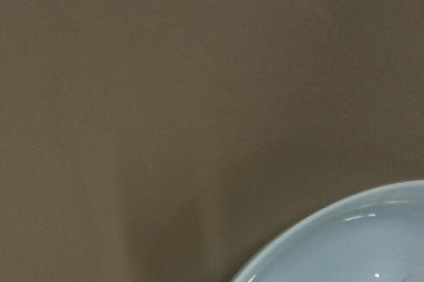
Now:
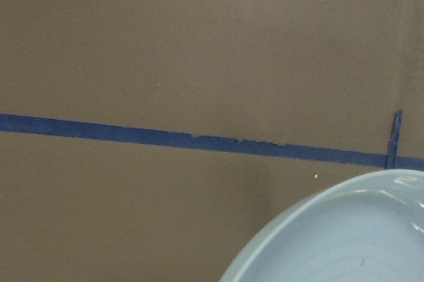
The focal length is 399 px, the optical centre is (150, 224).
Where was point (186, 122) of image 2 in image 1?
out of view
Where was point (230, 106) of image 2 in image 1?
out of view
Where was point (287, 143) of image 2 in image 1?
out of view
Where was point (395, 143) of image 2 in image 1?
out of view
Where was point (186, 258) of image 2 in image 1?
out of view
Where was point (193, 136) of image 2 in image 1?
out of view
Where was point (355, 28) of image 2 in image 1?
out of view
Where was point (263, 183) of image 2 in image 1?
out of view
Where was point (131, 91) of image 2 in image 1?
out of view
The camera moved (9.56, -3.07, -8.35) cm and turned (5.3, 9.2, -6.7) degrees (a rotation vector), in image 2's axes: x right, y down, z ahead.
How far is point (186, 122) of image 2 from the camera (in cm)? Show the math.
In image 1: out of view, so can't triangulate
Estimated depth ≈ 25.4 cm
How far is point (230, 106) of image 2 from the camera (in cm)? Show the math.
In image 1: out of view, so can't triangulate
Estimated depth ≈ 26.1 cm
